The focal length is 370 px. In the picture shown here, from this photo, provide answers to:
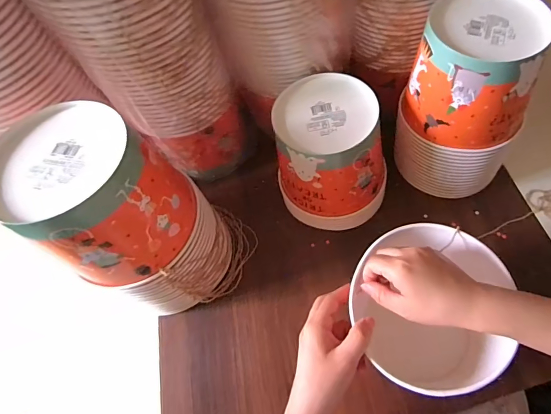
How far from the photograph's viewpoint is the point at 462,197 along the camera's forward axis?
0.523 m

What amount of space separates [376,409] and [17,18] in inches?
22.54

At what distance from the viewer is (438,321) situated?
31.8 centimetres

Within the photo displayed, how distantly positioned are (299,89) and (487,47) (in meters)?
0.225

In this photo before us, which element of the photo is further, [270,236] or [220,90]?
[270,236]

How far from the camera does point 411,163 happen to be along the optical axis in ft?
1.749

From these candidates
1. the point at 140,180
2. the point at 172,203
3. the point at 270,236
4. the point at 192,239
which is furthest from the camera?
the point at 270,236

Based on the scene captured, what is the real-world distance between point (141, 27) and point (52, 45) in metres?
0.124

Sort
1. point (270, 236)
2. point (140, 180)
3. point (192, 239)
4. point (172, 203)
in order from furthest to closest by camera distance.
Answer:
point (270, 236) > point (192, 239) > point (172, 203) > point (140, 180)

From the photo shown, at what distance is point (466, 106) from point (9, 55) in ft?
1.589

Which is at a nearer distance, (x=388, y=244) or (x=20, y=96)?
(x=388, y=244)

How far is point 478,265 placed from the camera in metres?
0.364

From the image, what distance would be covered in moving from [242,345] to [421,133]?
14.44 inches

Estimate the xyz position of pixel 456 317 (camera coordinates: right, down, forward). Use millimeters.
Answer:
(161, 98, 311)

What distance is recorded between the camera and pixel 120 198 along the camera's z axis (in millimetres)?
350

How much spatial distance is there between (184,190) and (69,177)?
0.386 feet

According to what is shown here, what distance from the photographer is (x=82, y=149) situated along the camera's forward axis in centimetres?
37.2

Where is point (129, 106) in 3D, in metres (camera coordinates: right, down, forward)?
(-0.174, -0.125, 0.471)

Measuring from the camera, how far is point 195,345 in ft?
1.703

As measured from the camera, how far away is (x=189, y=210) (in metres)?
0.446

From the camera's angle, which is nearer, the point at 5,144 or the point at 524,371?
the point at 5,144

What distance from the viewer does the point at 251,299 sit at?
1.751 feet

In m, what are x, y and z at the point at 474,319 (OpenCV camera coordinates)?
(0.176, 0.099, 0.305)
